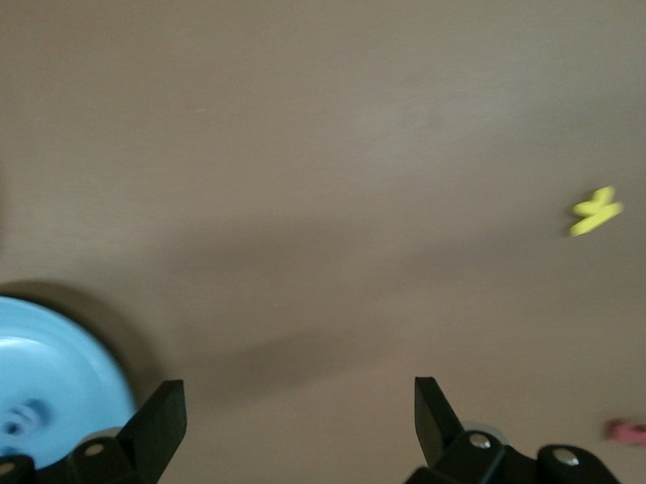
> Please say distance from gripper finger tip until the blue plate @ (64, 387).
22.9 centimetres.
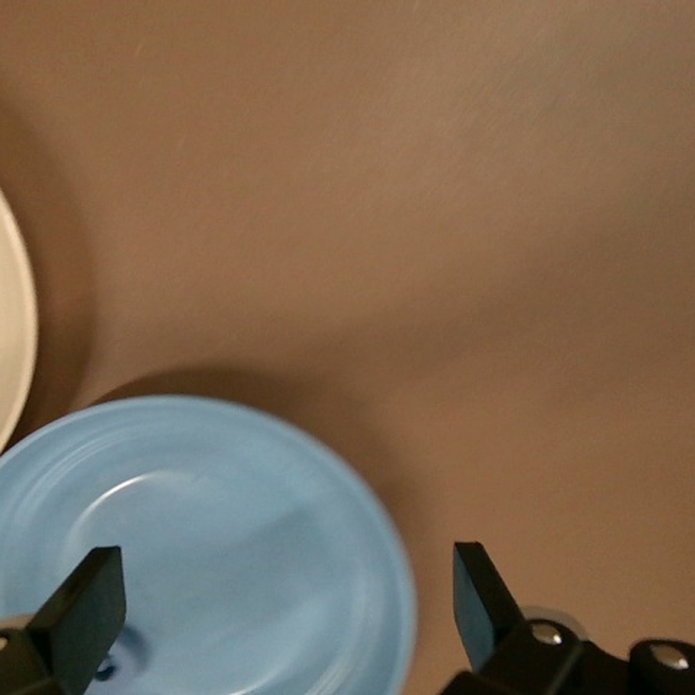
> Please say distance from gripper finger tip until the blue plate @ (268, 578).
10.0 centimetres.
